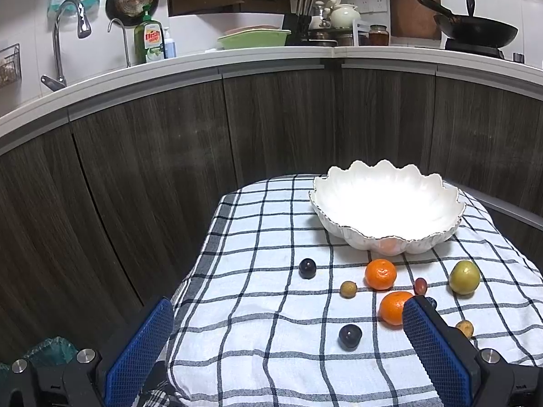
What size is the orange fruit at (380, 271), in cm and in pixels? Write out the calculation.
Actual size ≈ 4.2 cm
Endpoints: (380, 258), (380, 290)
Apparent size = 290 − 258 = 32 px
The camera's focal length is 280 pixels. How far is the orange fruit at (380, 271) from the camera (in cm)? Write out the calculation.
Distance from the camera = focal length × actual size ÷ apparent size = 280 × 4.2 ÷ 32 = 36.8 cm
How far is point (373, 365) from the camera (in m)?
0.26
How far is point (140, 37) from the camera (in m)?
0.78
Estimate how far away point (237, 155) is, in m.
0.77
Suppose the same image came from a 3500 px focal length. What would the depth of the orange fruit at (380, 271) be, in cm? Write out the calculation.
Distance from the camera = focal length × actual size ÷ apparent size = 3500 × 4.2 ÷ 32 = 459.4 cm
